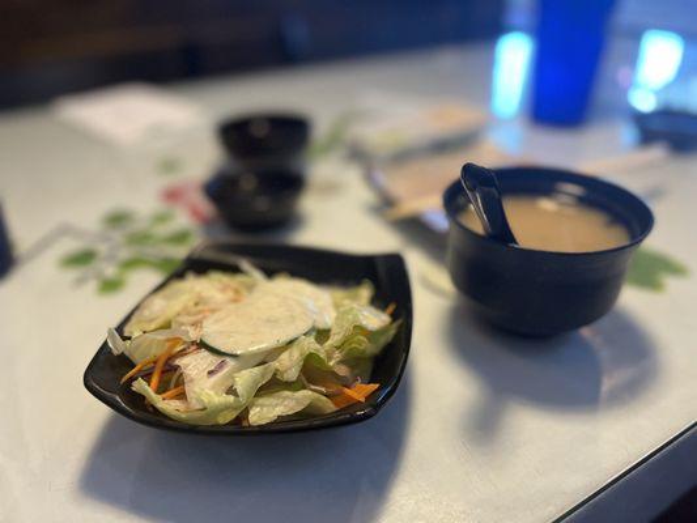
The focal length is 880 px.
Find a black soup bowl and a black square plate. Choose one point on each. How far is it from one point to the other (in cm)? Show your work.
Black soup bowl: pixel (543, 272), depth: about 41.3 cm
Black square plate: pixel (296, 266), depth: about 48.8 cm
Difference in the image plane: about 12.0 cm
Depth difference = 48.8 - 41.3 = 7.5 cm
Total distance = sqrt(difference in the image plane^2 + depth difference^2) = sqrt(12.0^2 + 7.5^2) = 14.2 cm
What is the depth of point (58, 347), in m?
0.469
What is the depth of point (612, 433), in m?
0.404
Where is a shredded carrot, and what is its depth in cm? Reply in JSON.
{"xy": [162, 362], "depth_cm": 40.0}
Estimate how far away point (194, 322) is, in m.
0.420
